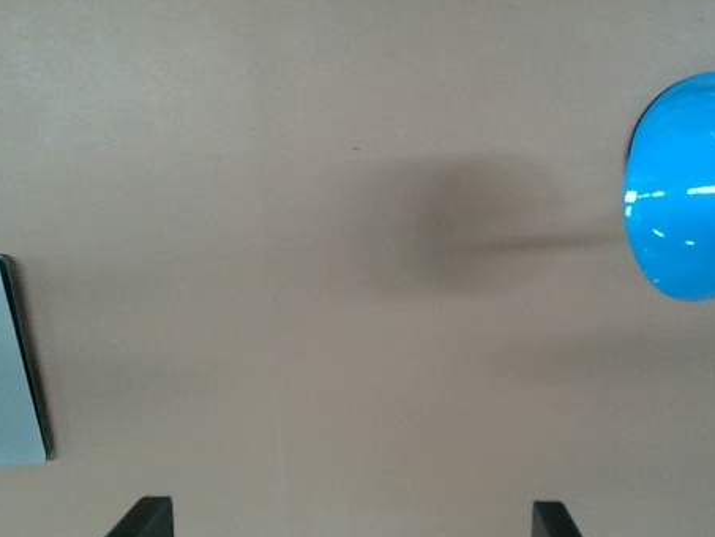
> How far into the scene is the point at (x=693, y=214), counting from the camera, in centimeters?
30.1 centimeters.
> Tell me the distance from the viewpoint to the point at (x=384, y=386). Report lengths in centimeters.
59.2 centimeters.
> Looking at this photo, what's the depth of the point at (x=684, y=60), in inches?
20.2 inches.
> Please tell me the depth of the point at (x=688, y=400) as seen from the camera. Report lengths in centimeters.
57.5 centimeters.
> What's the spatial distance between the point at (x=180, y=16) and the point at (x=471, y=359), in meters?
0.400 meters.
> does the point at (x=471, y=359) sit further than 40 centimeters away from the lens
Yep.
